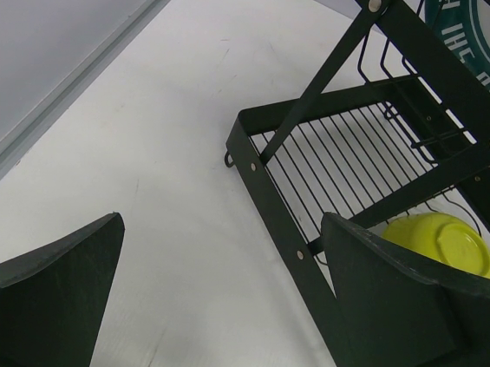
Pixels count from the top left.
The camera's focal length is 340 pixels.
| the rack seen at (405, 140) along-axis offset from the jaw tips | 27.4 cm. |
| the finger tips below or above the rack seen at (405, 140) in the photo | Below. |
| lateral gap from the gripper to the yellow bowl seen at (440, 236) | Right 21.2 cm. |
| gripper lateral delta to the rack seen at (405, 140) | Right 26.3 cm. |
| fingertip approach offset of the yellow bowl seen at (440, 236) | 8.5 cm. |
